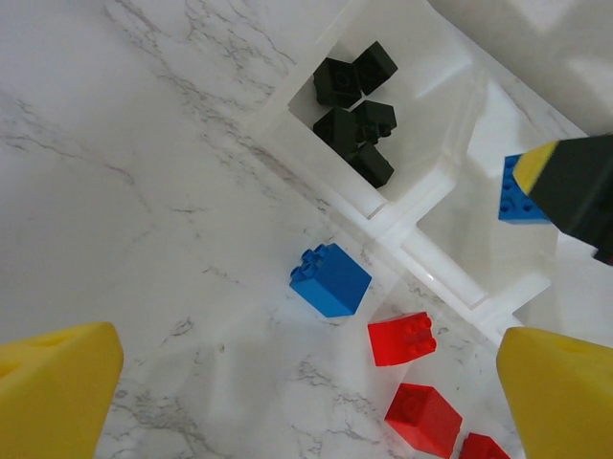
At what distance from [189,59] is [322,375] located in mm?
239

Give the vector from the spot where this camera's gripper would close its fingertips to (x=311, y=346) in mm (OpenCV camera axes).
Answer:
(4, 52, 162)

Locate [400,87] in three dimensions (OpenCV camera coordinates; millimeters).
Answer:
(91, -134, 355)

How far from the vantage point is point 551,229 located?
1.022 feet

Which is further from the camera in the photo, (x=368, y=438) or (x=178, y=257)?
(x=368, y=438)

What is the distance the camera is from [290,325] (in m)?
0.25

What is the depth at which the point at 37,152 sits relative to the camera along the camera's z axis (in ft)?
0.65

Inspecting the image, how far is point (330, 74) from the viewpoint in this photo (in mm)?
297

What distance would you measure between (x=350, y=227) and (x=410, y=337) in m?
0.10

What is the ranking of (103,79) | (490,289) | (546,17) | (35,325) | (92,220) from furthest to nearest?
(546,17), (490,289), (103,79), (92,220), (35,325)

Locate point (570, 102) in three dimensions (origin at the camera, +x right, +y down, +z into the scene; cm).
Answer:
(43.2, -20.4, 60.5)

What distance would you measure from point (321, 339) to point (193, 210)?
12.4 centimetres

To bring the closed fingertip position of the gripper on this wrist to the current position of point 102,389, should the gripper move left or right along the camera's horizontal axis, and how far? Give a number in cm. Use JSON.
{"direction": "left", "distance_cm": 4.9}

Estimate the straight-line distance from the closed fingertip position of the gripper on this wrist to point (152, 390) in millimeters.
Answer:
146

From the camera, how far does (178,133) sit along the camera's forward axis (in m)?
0.24

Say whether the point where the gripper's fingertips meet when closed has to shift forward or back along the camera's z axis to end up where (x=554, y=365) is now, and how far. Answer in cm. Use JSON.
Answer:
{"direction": "back", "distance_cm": 2.1}

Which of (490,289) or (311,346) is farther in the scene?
(490,289)

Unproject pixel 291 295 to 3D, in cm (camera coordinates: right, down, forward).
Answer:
(-0.9, 4.6, 25.9)

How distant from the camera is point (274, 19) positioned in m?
0.32

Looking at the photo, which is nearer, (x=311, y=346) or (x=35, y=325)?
(x=35, y=325)

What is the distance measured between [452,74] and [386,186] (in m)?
0.13

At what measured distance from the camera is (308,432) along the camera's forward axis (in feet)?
0.79

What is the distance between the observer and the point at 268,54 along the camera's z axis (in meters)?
0.30

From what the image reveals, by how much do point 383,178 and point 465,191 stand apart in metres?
0.15

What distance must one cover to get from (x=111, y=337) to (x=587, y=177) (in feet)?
0.77

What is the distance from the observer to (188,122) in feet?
0.82

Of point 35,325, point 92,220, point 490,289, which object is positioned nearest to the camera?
point 35,325
